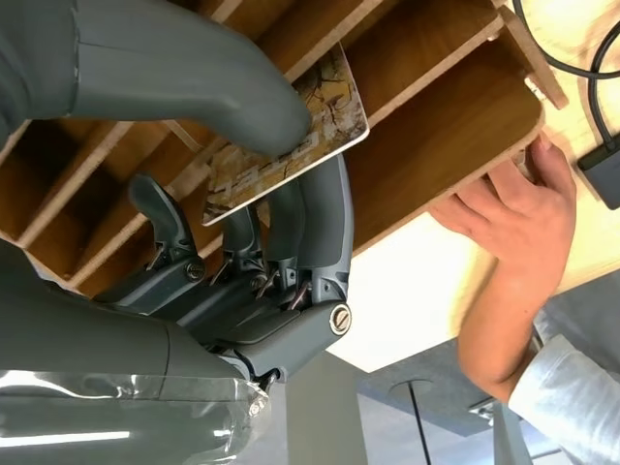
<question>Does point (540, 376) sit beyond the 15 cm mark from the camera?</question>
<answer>yes</answer>
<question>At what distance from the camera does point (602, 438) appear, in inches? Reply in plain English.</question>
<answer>The depth of point (602, 438) is 13.4 in.</answer>
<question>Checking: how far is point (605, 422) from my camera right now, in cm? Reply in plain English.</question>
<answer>Point (605, 422) has a depth from the camera of 34.1 cm.</answer>
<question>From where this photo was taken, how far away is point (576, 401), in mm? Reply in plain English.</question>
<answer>In camera coordinates, point (576, 401) has a depth of 349 mm.</answer>
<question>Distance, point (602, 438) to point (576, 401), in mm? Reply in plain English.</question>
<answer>The distance from point (602, 438) to point (576, 401) is 36 mm.</answer>
